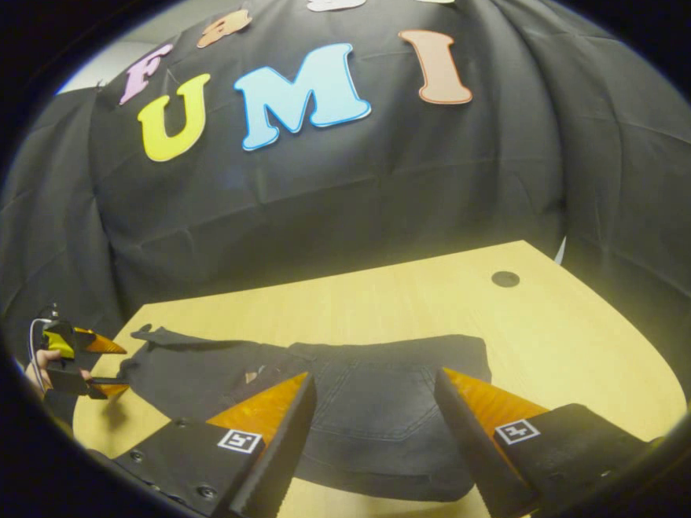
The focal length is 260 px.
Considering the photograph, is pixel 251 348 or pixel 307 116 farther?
pixel 307 116

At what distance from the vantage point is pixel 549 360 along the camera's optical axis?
20.8 centimetres

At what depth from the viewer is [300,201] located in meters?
0.60

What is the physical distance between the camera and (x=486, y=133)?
522 millimetres

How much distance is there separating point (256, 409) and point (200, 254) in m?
0.72

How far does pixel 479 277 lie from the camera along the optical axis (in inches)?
16.54

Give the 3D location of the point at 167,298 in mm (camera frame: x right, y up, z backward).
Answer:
(-669, -157, -760)

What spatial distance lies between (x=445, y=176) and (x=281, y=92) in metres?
0.49

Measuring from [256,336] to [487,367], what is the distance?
362 mm

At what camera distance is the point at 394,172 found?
0.57 m

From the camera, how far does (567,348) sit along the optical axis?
0.686 feet

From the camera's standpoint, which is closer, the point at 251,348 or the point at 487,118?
the point at 251,348

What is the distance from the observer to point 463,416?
0.08 metres

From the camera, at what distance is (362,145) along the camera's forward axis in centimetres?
53.9

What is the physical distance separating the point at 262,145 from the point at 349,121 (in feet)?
0.74

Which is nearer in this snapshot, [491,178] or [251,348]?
[251,348]

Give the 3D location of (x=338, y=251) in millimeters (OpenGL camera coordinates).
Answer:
(-18, 23, -642)

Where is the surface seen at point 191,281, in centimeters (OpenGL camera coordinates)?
(-51.7, -8.1, -72.7)

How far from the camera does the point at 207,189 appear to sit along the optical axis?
612 millimetres

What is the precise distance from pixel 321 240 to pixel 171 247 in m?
0.52

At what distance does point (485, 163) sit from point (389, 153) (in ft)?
0.88
